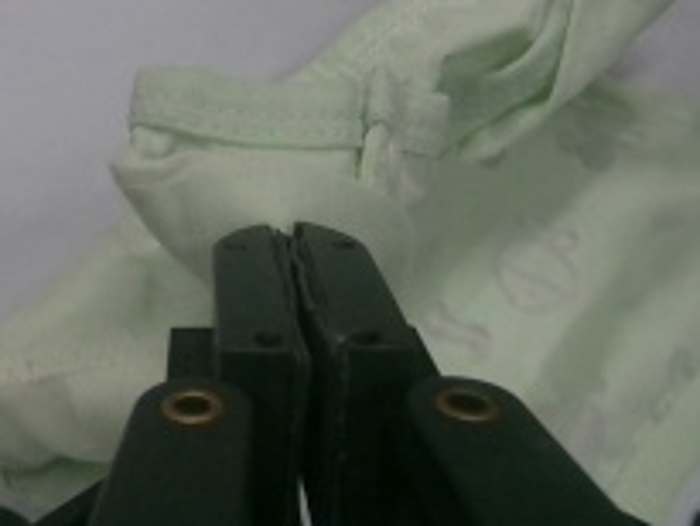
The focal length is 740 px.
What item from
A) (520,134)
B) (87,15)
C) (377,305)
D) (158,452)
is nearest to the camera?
(158,452)

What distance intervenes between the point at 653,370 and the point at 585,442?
0.03 meters

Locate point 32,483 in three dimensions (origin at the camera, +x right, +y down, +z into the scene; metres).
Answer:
(-0.061, 0.043, 0.135)

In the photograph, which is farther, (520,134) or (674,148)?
(674,148)

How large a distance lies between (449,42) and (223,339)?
0.10 metres

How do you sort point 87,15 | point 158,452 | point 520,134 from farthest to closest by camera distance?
point 87,15 > point 520,134 > point 158,452

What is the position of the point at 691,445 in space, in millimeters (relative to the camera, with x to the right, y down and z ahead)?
(72, 39, 177)

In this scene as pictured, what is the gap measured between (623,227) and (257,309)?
0.15 meters

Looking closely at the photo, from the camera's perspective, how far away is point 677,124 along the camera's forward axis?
234 mm

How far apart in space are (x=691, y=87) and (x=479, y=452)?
8.39 inches

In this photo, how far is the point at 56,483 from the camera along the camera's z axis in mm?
136

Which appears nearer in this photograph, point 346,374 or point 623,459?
point 346,374

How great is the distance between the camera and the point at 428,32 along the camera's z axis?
0.515 feet

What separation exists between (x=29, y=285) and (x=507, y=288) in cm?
11.5

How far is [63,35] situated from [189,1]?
0.140 ft

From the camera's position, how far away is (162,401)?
7.1 centimetres

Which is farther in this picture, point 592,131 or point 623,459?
point 592,131

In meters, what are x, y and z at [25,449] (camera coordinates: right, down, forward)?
(-0.054, 0.031, 0.117)

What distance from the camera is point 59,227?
0.579 feet

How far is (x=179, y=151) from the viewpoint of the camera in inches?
4.18

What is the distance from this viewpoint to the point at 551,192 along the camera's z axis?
21.0 centimetres

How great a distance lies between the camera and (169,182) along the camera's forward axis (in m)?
0.10

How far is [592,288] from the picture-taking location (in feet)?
0.64
